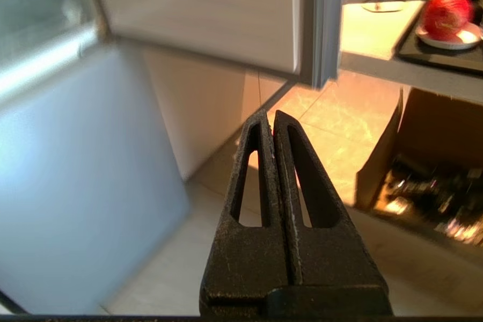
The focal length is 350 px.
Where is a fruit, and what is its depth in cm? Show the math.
Location: (447, 15)
Opposite edges: (430, 0), (460, 28)
Apparent size = sqrt((460 - 430)^2 + (28 - 0)^2) = 41 px
Physical size: about 7.1 cm
Distance = focal length * physical size / apparent size = 350 * 7.1 / 41 = 60.6 cm
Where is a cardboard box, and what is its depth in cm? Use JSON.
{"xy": [449, 130], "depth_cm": 122.7}
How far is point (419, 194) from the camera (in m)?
1.266
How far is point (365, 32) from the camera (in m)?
0.691
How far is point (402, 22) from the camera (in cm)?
70.8
